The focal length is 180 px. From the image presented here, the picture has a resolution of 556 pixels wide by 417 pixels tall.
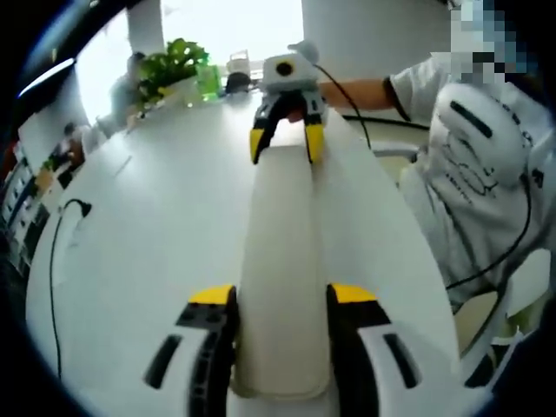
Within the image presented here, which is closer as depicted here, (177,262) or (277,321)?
(277,321)

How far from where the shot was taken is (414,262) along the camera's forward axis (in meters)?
0.139

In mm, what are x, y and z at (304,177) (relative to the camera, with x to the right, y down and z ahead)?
(20, -27, 167)

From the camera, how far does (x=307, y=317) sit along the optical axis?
0.086m

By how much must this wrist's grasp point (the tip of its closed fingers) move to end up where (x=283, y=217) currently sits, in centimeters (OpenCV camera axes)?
(0.3, -4.2, 1.0)

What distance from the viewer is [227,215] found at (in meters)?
0.197

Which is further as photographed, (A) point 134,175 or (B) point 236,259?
(A) point 134,175

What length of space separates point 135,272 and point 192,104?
75.5cm

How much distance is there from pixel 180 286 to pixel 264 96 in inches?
11.18

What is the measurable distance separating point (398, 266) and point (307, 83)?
257mm

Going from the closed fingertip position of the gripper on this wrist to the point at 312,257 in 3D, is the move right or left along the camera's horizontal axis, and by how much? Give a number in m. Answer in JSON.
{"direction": "right", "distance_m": 0.021}

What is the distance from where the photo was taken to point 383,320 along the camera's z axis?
65 mm

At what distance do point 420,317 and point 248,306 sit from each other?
0.147 meters

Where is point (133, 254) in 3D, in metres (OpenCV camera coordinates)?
(-0.187, 0.060, 0.163)

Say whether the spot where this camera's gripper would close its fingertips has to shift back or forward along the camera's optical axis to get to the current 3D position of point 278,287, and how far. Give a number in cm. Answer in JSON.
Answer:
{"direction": "back", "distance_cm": 2.5}

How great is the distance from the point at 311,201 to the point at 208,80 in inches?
30.99

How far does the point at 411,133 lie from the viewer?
192.9 cm

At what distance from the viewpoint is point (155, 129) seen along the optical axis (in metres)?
0.498

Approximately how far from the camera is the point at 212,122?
0.419m

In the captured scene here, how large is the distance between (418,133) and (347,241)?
284.6 cm

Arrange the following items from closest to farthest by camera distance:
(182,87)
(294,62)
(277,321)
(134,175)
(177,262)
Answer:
(277,321) < (177,262) < (294,62) < (134,175) < (182,87)

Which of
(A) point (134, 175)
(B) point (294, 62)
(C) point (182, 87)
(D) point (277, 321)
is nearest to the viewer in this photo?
(D) point (277, 321)

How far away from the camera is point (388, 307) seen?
116mm

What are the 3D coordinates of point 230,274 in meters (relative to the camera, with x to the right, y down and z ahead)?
(-0.047, 0.061, 0.150)

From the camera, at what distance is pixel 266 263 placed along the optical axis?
0.363 ft

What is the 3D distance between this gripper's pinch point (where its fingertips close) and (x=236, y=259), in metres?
0.055

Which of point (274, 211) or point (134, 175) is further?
point (134, 175)
